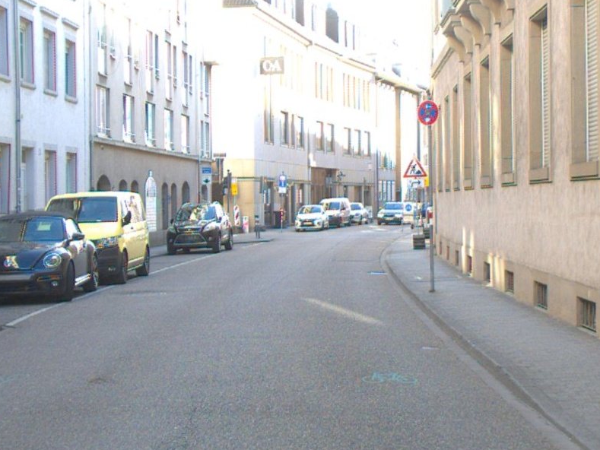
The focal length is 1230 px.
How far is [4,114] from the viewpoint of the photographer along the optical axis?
95.8ft

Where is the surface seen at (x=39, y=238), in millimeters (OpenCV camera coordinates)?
(-4884, 241, 23013)

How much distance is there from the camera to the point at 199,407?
9.26 metres

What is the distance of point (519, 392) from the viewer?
1040cm

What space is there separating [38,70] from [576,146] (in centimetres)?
2052

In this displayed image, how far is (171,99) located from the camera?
5005 centimetres

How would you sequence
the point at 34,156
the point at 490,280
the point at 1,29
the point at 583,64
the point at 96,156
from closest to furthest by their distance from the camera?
the point at 583,64 < the point at 490,280 < the point at 1,29 < the point at 34,156 < the point at 96,156

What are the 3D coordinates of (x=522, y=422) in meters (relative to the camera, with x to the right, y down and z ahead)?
(1.63, 1.37, 8.98)

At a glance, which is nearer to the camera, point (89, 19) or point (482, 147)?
point (482, 147)

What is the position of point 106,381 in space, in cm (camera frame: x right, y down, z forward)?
(-169, 131, 1077)

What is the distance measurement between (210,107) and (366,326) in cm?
4398

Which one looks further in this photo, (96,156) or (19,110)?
(96,156)

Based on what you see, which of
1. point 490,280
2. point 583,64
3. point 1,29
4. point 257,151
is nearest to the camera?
point 583,64

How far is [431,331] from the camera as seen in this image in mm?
15159

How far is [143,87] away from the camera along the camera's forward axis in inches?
1768

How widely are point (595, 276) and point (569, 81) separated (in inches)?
101

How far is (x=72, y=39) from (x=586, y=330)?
2475 cm

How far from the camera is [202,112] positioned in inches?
2246

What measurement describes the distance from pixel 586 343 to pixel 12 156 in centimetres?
1998

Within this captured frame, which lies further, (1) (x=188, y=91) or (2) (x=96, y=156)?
(1) (x=188, y=91)

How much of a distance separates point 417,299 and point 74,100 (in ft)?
59.5

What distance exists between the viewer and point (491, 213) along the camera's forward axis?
22.2m

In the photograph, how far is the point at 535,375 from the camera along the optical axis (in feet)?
35.6
